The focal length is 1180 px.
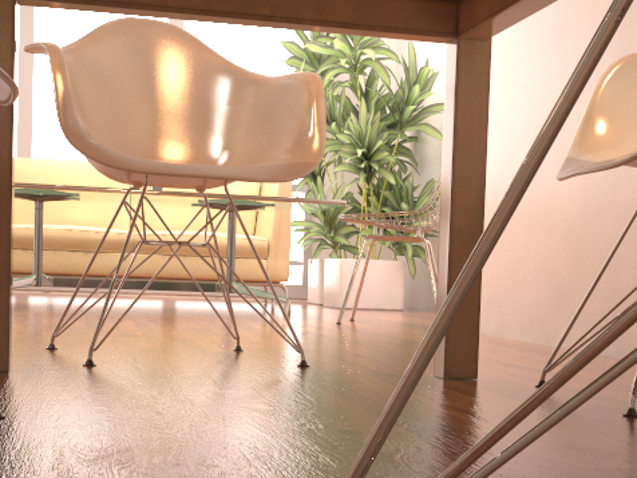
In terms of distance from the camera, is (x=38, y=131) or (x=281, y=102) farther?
(x=38, y=131)

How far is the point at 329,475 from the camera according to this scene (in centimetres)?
123

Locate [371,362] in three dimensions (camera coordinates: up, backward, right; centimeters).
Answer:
(-30, -288, 13)

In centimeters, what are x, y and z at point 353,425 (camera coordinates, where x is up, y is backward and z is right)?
(-26, -166, 5)

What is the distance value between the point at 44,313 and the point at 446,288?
2904 mm

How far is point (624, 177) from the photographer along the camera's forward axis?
341 centimetres

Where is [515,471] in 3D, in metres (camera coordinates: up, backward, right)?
(-0.26, -1.29, 0.22)

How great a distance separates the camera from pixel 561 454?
1.43 m

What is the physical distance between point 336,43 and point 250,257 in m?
1.36

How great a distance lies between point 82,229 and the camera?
6682 millimetres

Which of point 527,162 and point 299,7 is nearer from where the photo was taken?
point 527,162

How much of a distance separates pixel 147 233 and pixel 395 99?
1.69m

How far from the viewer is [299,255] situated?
8.79 meters

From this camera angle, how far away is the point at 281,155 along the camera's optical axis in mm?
2779

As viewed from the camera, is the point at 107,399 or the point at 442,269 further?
the point at 442,269

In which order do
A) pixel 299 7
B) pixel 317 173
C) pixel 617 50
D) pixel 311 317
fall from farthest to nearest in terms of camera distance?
pixel 317 173
pixel 311 317
pixel 617 50
pixel 299 7

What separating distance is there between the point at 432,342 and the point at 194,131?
8.51 feet

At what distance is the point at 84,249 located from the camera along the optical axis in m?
6.68

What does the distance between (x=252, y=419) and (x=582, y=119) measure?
111 centimetres

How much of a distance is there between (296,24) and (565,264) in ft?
5.55

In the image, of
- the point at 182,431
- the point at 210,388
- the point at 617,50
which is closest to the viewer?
the point at 182,431

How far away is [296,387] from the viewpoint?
2175mm

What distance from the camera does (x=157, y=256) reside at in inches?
266
